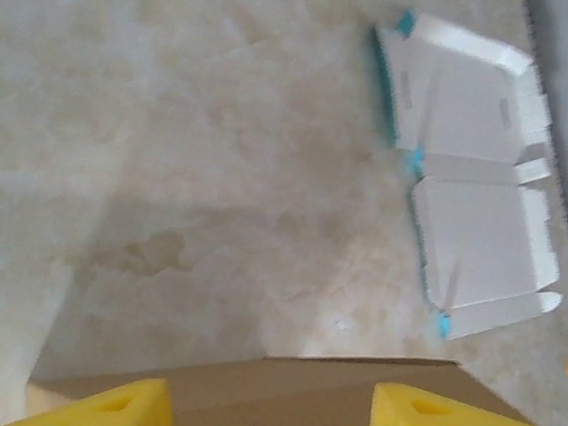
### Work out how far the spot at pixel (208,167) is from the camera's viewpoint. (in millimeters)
338 mm.

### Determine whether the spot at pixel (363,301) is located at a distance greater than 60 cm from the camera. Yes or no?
No.

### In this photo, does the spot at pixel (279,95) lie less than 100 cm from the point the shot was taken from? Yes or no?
Yes.

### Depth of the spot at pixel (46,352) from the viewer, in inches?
9.9 in.

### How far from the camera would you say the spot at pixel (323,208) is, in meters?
0.397 m.

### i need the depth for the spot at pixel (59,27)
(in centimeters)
29.3 cm.

